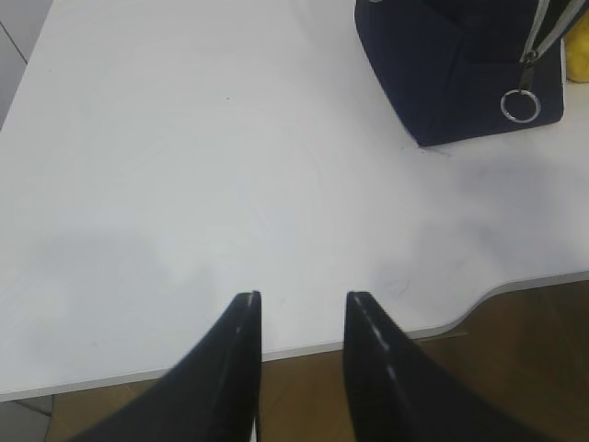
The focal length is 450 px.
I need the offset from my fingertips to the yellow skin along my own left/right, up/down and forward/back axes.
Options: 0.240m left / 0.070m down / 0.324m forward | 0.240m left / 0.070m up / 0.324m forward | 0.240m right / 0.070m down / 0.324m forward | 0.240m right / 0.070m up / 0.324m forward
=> 0.240m right / 0.070m up / 0.324m forward
